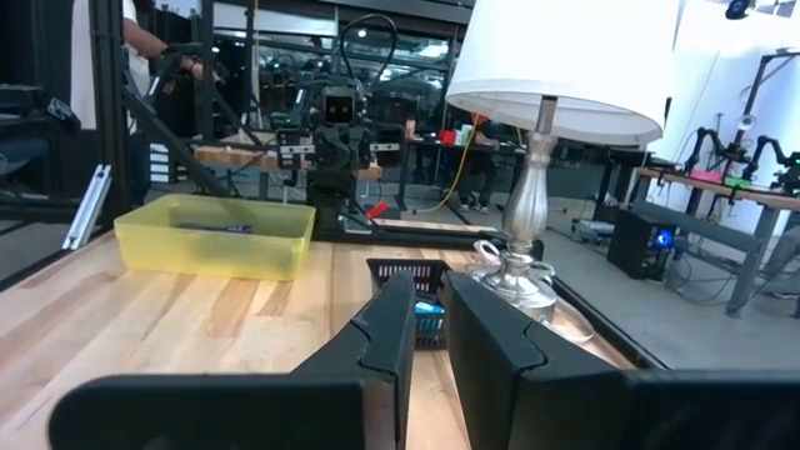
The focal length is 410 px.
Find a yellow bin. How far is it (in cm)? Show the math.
Position in the image: (170, 241)
Edges: (116, 228), (309, 244)
Apparent span = sqrt((309 - 116)^2 + (244 - 228)^2) = 194 px
True span: about 24.9 cm
Distance from the camera = focal length * true span / apparent span = 410 * 24.9 / 194 = 52.6 cm
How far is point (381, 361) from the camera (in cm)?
6.2
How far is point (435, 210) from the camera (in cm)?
404.4
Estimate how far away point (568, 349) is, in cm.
6.4
